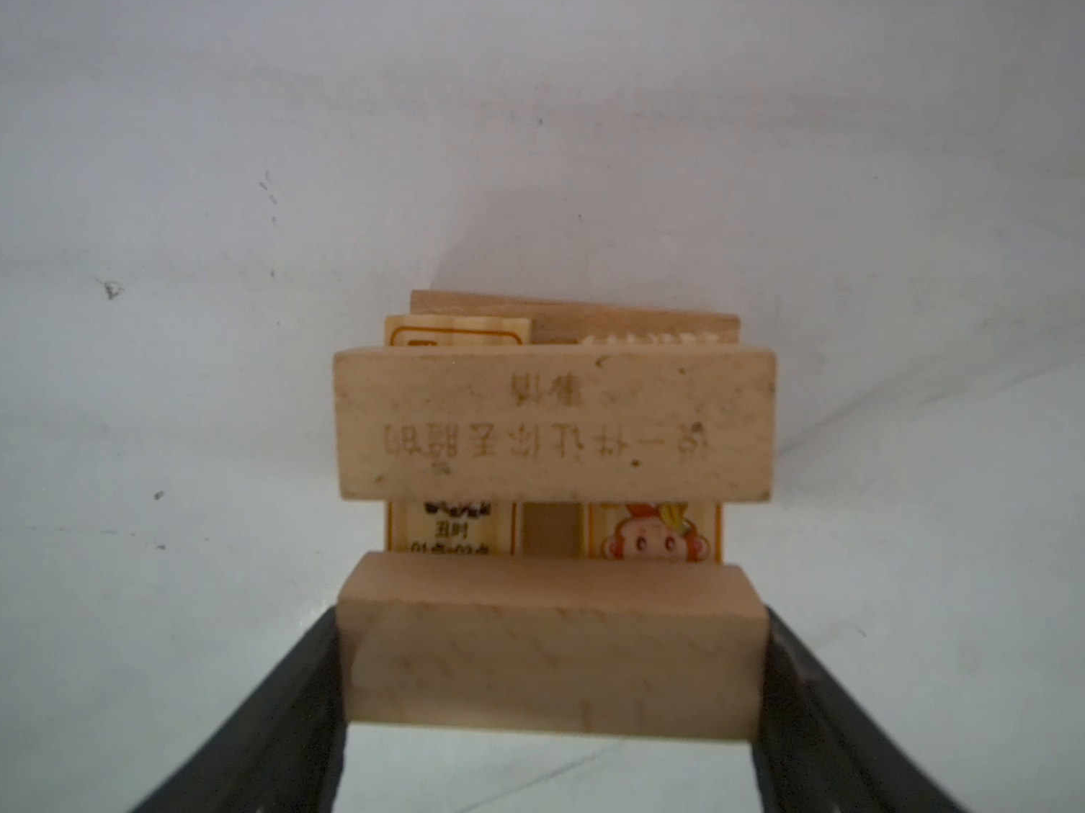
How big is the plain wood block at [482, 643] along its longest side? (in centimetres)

7.3 centimetres

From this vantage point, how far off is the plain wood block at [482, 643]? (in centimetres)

8.4 centimetres

